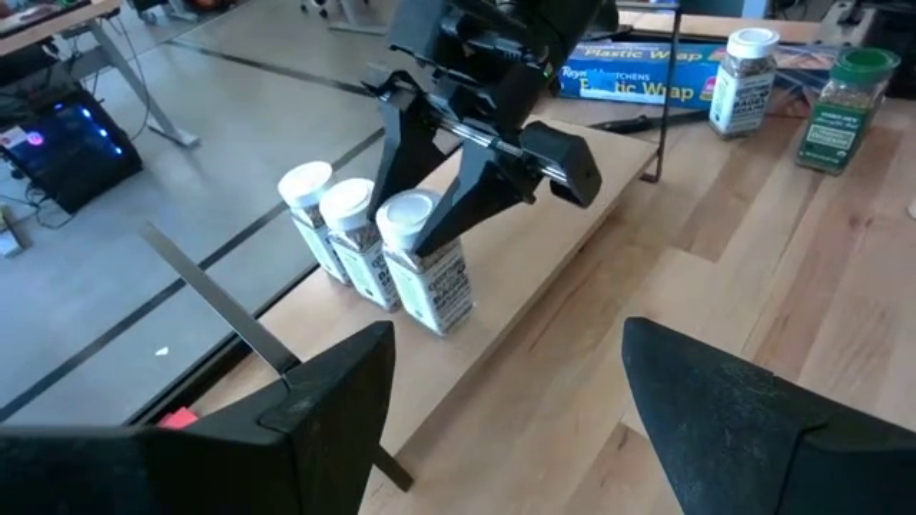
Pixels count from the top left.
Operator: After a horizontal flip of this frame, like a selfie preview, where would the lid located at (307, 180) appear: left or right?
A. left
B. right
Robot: B.
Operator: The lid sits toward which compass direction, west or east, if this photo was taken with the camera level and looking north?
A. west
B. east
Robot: A.
